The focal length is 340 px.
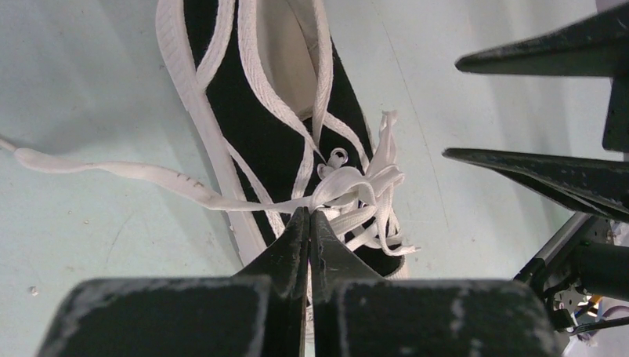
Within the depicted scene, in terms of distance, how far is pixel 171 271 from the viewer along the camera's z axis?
0.185 meters

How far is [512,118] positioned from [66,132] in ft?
1.300

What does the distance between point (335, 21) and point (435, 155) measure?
0.143 meters

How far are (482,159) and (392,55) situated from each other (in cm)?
14.8

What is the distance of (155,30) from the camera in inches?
7.19

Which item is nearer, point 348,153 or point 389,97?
point 348,153

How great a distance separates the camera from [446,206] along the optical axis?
306 mm

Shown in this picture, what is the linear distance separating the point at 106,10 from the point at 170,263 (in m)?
0.136

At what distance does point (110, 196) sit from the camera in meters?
0.170

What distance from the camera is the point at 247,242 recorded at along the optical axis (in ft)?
0.606

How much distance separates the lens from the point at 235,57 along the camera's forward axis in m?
0.138

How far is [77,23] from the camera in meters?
0.165

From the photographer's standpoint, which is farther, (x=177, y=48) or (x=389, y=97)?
(x=389, y=97)

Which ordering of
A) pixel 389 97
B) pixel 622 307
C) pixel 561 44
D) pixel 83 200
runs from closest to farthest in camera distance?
pixel 561 44 → pixel 83 200 → pixel 389 97 → pixel 622 307

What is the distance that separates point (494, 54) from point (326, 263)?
0.133m

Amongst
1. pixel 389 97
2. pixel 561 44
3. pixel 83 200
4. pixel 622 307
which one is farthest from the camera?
pixel 622 307

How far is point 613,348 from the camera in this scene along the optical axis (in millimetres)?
492

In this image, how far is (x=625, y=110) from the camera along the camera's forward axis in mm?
159

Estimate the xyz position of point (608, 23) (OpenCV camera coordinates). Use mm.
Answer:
(112, -59, 127)

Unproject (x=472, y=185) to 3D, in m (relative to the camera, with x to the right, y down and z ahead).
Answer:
(0.154, 0.007, 0.326)

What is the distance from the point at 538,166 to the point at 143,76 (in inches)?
7.76

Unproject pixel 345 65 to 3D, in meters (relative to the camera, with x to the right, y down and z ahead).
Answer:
(0.023, -0.084, 0.249)

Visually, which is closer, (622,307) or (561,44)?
(561,44)
